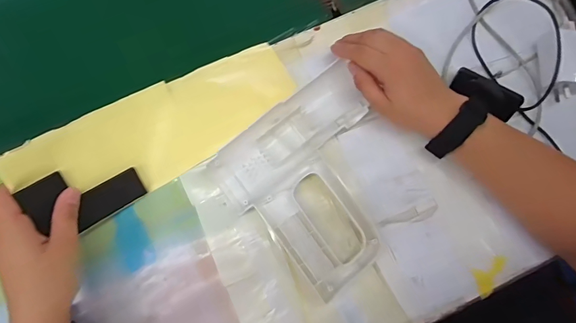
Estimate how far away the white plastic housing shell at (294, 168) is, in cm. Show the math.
Endpoints: (258, 119), (373, 261)
Real size ≈ 18.9 cm
Apparent size = √((373 - 258)² + (261 - 119)²) = 183 px
Focal length ≈ 380 px
Depth = focal length × real size / apparent size = 380 × 18.9 / 183 = 39.2 cm
